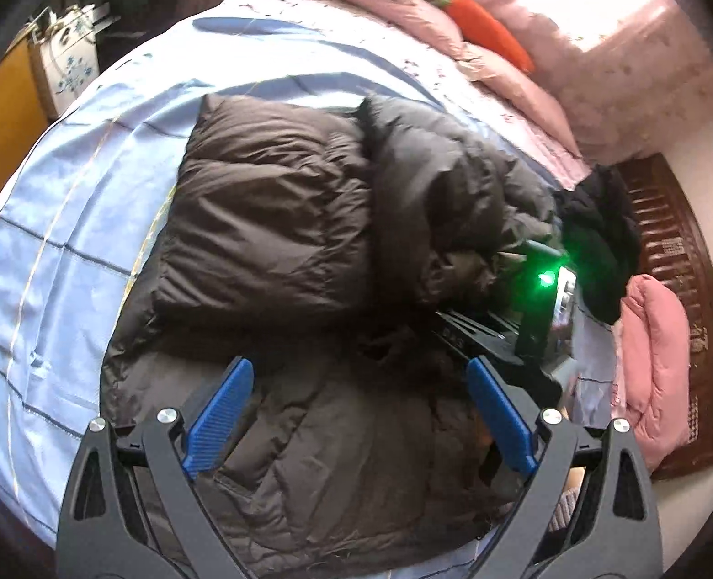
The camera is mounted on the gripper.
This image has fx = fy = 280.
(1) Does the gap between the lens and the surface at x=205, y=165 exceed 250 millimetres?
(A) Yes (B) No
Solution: B
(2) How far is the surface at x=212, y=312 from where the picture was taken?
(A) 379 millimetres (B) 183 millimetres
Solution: B
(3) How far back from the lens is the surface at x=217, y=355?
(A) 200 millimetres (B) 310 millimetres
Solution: A
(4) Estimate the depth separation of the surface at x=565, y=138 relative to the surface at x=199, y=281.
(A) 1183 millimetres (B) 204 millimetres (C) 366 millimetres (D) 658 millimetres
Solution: D
